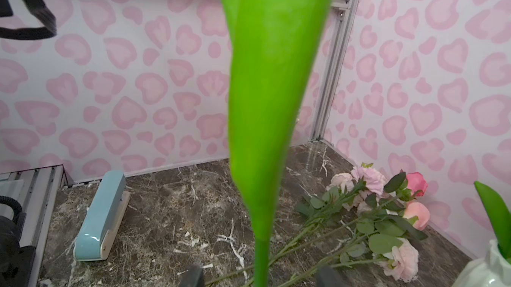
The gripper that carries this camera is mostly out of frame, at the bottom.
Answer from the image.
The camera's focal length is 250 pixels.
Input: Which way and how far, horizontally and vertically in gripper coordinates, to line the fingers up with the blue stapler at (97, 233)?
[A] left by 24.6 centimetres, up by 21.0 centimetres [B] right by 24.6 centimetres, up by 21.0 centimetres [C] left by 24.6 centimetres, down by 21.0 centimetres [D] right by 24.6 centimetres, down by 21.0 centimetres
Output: [C] left by 24.6 centimetres, down by 21.0 centimetres
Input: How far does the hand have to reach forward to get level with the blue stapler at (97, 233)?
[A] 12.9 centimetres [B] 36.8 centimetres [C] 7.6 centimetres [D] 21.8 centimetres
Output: [D] 21.8 centimetres
